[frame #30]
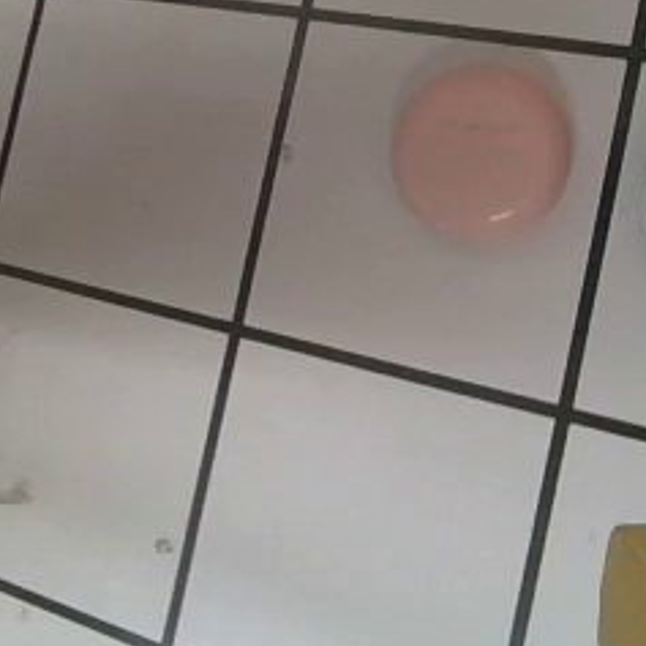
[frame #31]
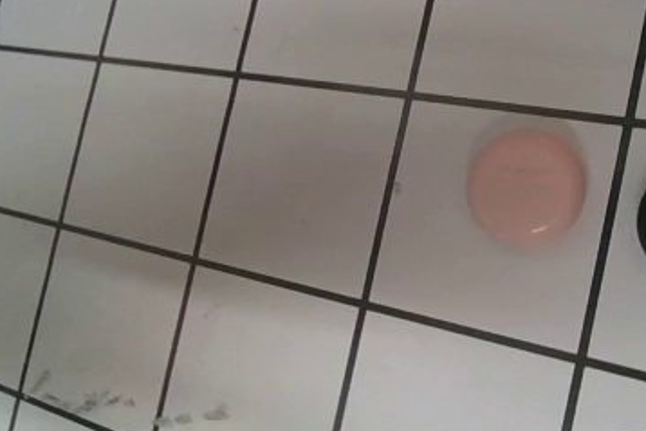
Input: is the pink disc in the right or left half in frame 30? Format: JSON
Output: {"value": "right"}
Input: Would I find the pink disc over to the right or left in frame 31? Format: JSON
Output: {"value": "right"}
